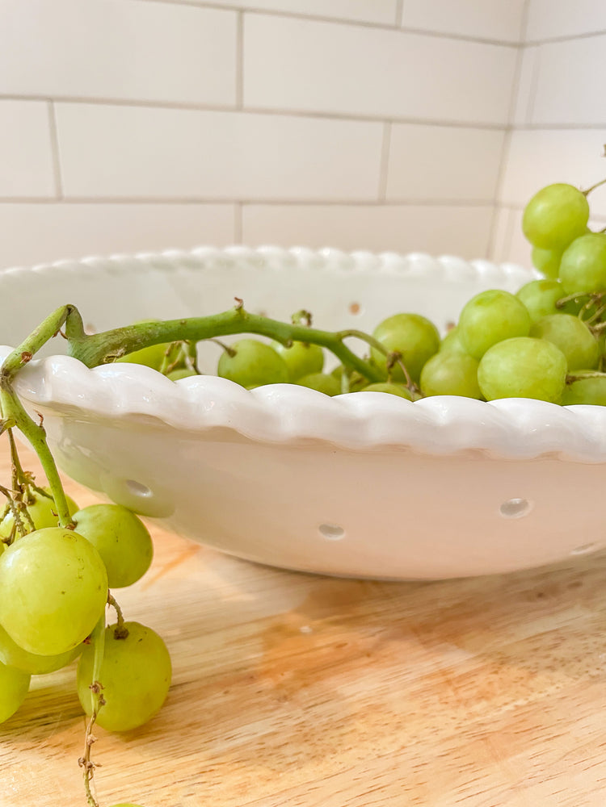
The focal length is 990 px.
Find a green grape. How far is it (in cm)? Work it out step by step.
Position in the image: (127, 677)
Edge pixels: (108, 729), (145, 627)
Span in the image = √((145 − 108)² + (729 − 627)²) = 109 px
Physical span ≈ 2.4 cm
Depth = focal length × physical span / span in the image = 990 × 2.4 / 109 = 21.8 cm
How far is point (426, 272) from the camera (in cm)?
32.6
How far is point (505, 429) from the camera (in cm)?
20.7
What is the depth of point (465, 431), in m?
0.207
